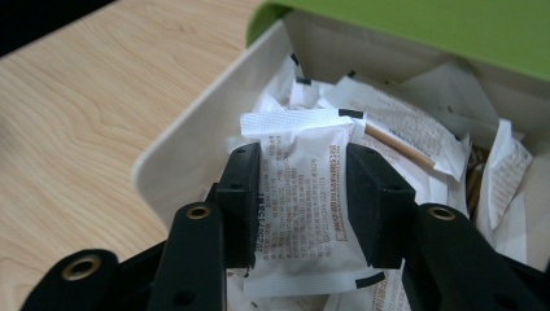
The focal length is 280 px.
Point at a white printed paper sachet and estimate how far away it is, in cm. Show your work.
Position in the image: (310, 258)
Endpoints: (306, 111), (313, 295)
Apparent size = √((313 − 306)² + (295 − 111)²) = 184 px
Physical size ≈ 6.0 cm
Distance from the camera = focal length × physical size / apparent size = 280 × 6.0 / 184 = 9.1 cm
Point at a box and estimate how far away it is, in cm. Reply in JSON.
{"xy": [346, 35], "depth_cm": 15.0}
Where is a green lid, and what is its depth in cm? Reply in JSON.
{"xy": [493, 31], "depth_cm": 11.1}
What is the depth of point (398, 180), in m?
0.074
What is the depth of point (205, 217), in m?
0.067
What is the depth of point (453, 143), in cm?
12.2
